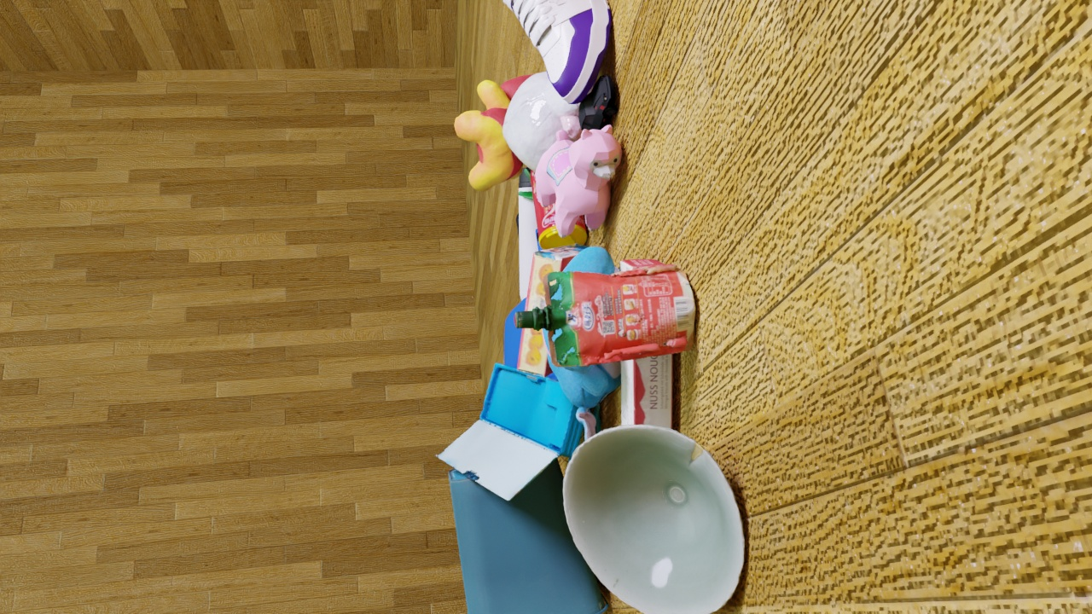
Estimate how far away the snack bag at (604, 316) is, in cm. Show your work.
Opposite edges: (515, 322), (695, 311)
Physical size ~ 15.6 cm
Size in the image = sqrt((695 - 515)**2 + (322 - 311)**2) = 180 px
Focal length ~ 780 px
Distance = focal length * physical size / size in the image = 780 * 15.6 / 180 = 67.6 cm
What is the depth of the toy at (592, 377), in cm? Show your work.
Opposite edges: (579, 251), (589, 437)
Physical size ~ 19.7 cm
Size in the image = sqrt((589 - 579)**2 + (437 - 251)**2) = 186 px
Distance = focal length * physical size / size in the image = 780 * 19.7 / 186 = 82.6 cm
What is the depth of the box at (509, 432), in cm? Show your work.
Opposite edges: (554, 379), (486, 489)
Physical size ~ 17.4 cm
Size in the image = sqrt((554 - 486)**2 + (489 - 379)**2) = 129 px
Distance = focal length * physical size / size in the image = 780 * 17.4 / 129 = 105.2 cm
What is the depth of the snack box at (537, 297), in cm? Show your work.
Opposite edges: (558, 247), (526, 371)
Physical size ~ 15.6 cm
Size in the image = sqrt((558 - 526)**2 + (371 - 247)**2) = 128 px
Distance = focal length * physical size / size in the image = 780 * 15.6 / 128 = 95.1 cm
